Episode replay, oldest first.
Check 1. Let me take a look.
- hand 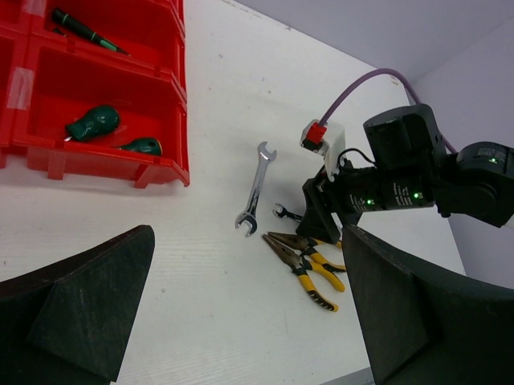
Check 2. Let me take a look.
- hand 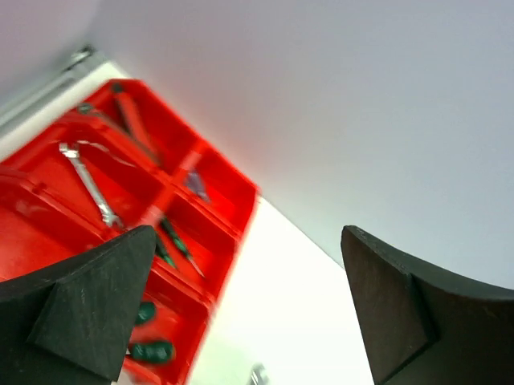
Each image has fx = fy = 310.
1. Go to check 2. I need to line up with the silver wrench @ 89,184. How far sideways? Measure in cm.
25.6 cm left
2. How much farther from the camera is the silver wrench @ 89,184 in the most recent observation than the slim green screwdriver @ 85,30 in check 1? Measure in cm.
8.0 cm
